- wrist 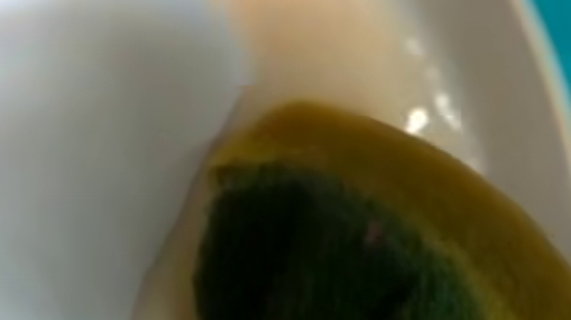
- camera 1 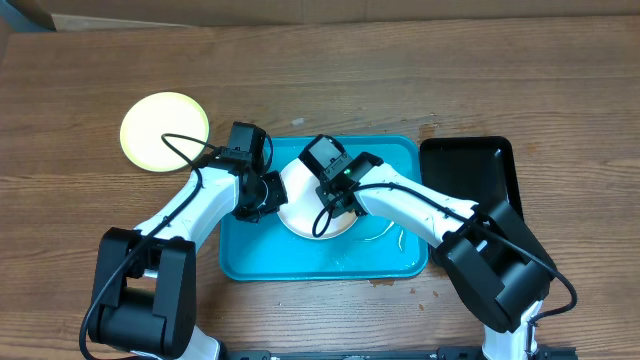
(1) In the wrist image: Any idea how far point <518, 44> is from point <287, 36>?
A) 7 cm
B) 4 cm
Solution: B
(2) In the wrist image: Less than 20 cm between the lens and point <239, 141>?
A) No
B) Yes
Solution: B
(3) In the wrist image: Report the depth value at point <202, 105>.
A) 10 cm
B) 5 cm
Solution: A
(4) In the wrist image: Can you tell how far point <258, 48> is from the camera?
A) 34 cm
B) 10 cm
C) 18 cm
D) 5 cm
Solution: B
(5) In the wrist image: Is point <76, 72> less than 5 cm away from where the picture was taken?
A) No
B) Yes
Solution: A
